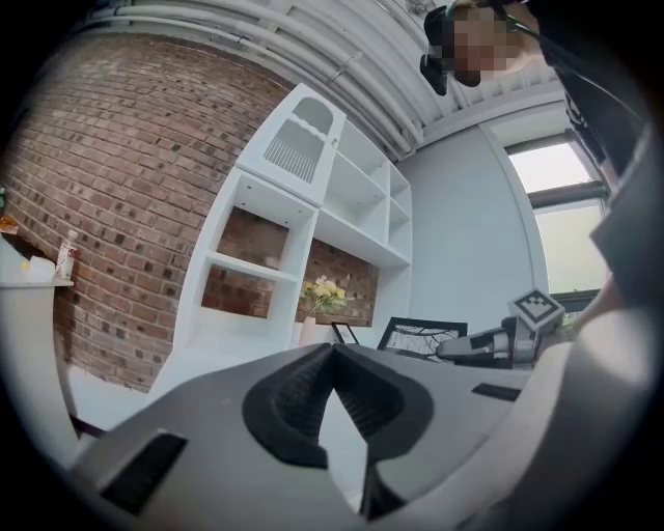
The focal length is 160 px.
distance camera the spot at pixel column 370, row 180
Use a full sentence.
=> The spot at pixel column 370, row 180 sits 73.2 centimeters from the camera.
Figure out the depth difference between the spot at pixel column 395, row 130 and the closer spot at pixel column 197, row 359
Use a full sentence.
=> The spot at pixel column 395, row 130 sits deeper in the scene than the spot at pixel column 197, row 359, by 85.3 centimeters.
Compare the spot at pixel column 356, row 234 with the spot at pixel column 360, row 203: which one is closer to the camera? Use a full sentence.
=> In this photo, of the spot at pixel column 356, row 234 and the spot at pixel column 360, row 203, the one closer to the camera is the spot at pixel column 356, row 234.
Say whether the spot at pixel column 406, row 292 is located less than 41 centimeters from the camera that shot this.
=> No.
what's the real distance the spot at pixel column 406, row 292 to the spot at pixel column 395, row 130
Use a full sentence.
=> The distance of the spot at pixel column 406, row 292 from the spot at pixel column 395, row 130 is about 142.8 centimeters.
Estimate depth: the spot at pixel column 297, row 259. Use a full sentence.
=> The camera sees the spot at pixel column 297, row 259 at a depth of 49.8 centimeters.
